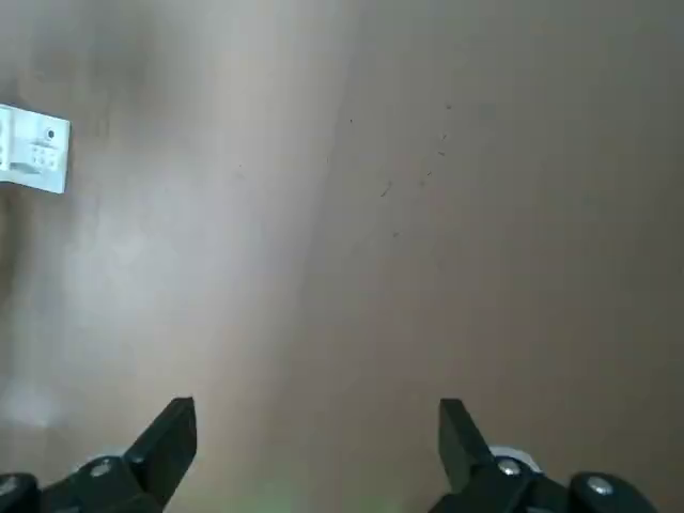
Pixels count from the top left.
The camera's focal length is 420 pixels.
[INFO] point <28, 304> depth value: 0.612 m
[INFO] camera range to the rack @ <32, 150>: 0.544 m
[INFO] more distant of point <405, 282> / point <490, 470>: Point <405, 282>
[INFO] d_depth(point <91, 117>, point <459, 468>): 0.435 m
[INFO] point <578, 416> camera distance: 0.578 m
